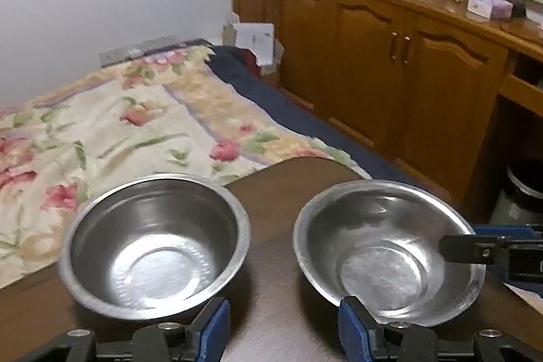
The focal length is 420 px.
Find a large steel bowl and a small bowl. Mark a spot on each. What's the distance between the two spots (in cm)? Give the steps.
Large steel bowl: at (365, 238), depth: about 30.5 cm
Small bowl: at (152, 248), depth: about 29.7 cm
Offset across the image: about 15.8 cm
Depth offset = 30.5 - 29.7 = 0.8 cm
Total distance = sqrt(offset across the image^2 + depth offset^2) = sqrt(15.8^2 + 0.8^2) = 15.8 cm
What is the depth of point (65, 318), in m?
0.25
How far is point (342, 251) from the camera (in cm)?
29.6
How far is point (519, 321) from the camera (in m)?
0.26
